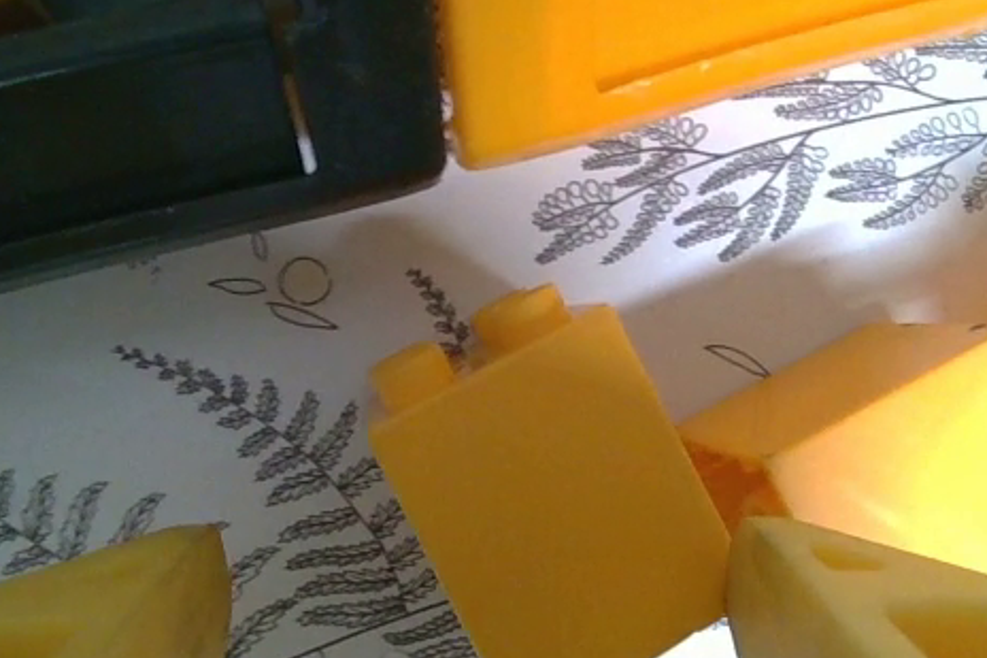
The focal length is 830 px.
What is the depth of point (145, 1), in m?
0.119
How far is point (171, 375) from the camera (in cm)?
11.9
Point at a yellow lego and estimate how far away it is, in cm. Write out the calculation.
Location: (543, 503)
Endpoints: (433, 560), (675, 432)
Apparent size = √((675 − 433)² + (560 − 432)²) = 274 px
Actual size ≈ 3.1 cm
Depth = focal length × actual size / apparent size = 830 × 3.1 / 274 = 9.4 cm
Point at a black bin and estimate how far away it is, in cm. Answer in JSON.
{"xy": [92, 86], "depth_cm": 7.8}
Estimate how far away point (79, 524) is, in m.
0.116
